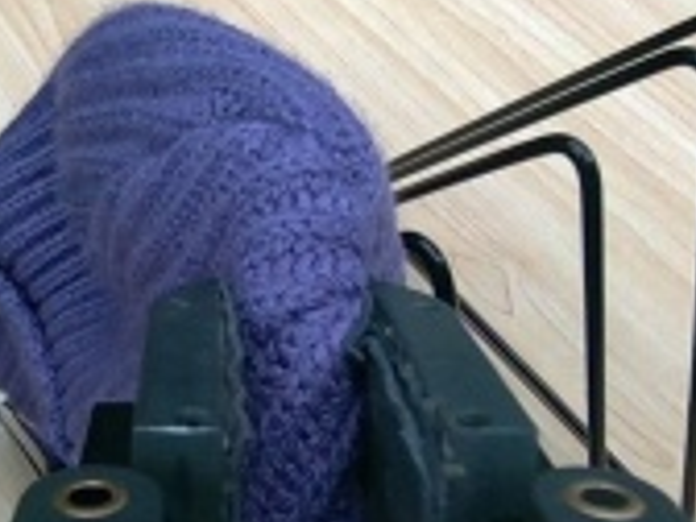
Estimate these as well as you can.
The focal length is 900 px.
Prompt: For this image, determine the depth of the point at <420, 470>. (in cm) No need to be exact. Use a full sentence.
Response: The camera is separated from the point at <420, 470> by 8 cm.

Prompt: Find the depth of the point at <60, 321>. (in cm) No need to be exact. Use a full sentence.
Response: Seen from the camera, the point at <60, 321> lies at a depth of 19 cm.

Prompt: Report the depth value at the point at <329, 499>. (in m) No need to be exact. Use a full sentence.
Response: From the lens, the point at <329, 499> is about 0.09 m away.

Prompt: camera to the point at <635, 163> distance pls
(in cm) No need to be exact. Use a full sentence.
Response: The camera sees the point at <635, 163> at a depth of 38 cm.

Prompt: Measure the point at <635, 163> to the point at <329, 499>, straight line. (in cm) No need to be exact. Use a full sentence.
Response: The distance of the point at <635, 163> from the point at <329, 499> is about 32 cm.

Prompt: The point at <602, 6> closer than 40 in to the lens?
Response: Yes

